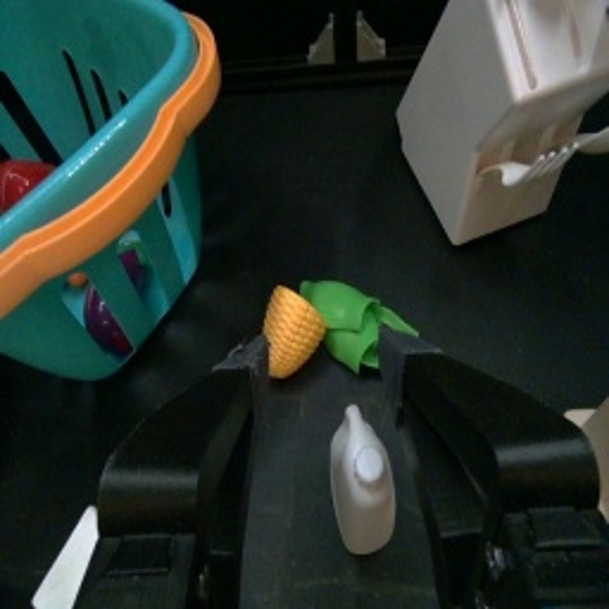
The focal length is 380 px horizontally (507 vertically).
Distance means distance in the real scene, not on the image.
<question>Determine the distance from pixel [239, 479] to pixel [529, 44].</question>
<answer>Around 0.199 metres, point to point.</answer>
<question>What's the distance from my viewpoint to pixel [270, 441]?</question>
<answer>Estimated at 0.224 metres.</answer>
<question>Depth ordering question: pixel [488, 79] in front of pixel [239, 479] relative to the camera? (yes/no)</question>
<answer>no</answer>
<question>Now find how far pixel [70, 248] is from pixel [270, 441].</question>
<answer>My estimate is 0.132 metres.</answer>
